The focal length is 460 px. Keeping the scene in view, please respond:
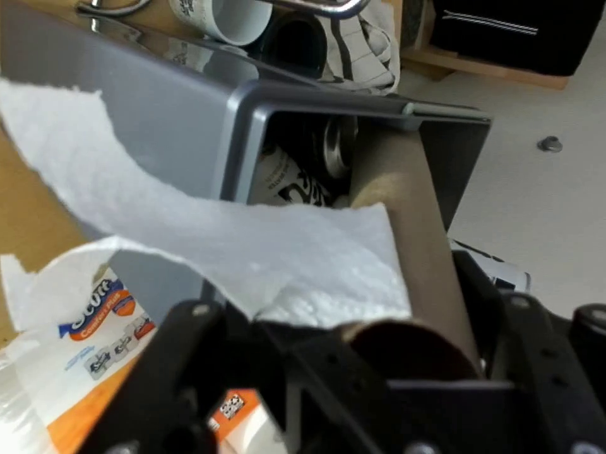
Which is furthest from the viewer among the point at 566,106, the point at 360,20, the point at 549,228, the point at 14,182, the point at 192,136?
the point at 566,106

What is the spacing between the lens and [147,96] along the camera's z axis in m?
0.215

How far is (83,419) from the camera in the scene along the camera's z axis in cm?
45.5

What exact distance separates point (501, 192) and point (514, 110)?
1.345 feet

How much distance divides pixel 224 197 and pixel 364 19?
535 millimetres

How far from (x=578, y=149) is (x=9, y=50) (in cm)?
134.4

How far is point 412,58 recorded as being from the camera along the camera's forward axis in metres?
1.467

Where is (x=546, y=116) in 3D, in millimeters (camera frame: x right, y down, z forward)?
(738, -334, 1403)

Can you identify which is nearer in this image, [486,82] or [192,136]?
[192,136]

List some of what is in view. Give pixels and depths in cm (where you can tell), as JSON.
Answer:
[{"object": "grey metal box", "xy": [175, 127], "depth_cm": 19.9}, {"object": "paper towel core", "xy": [415, 215]}, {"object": "flimsy white scrap", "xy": [175, 215]}]

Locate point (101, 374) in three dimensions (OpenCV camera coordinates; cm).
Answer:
(-21.0, 15.4, 48.3)

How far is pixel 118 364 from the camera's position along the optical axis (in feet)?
1.597

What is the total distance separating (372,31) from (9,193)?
0.492m

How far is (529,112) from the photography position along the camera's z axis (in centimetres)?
143.0

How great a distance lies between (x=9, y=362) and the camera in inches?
20.26

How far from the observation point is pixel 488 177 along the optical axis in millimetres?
1238

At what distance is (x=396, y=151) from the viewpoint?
0.229 meters

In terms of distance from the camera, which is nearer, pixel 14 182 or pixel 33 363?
pixel 14 182
